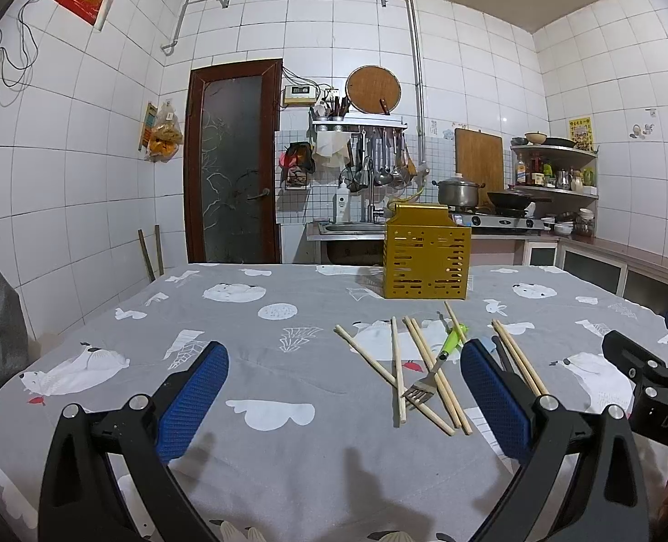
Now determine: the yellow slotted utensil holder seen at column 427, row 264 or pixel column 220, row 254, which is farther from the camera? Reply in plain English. For the yellow slotted utensil holder seen at column 427, row 264 versus pixel column 220, row 254, the deeper object is pixel column 220, row 254.
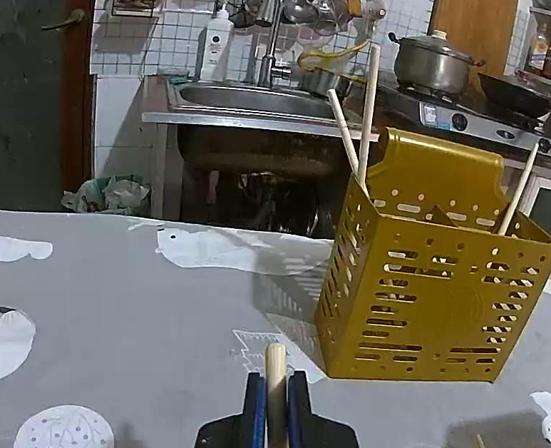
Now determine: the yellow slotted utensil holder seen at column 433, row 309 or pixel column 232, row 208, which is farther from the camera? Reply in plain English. For the yellow slotted utensil holder seen at column 433, row 309 versus pixel column 232, row 208, the deeper object is pixel column 232, row 208.
